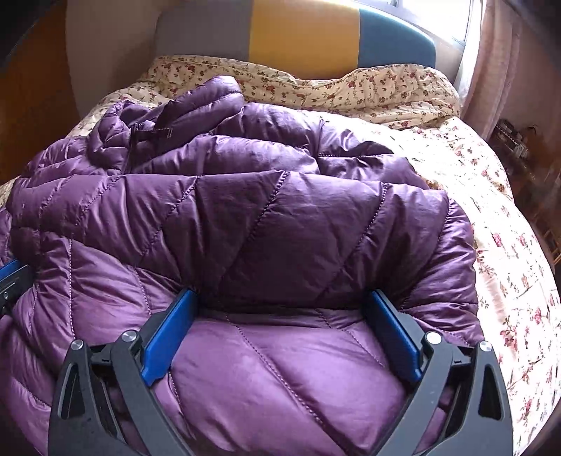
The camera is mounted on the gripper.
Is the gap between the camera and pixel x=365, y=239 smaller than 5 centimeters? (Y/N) N
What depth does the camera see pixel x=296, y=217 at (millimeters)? 89 millimeters
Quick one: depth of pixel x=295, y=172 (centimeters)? 9.7 centimeters
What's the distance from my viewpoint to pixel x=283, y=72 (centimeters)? 51.4 centimeters
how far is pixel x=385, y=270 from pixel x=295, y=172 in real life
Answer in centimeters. 6.3 centimeters
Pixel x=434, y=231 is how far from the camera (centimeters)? 9.0 centimeters
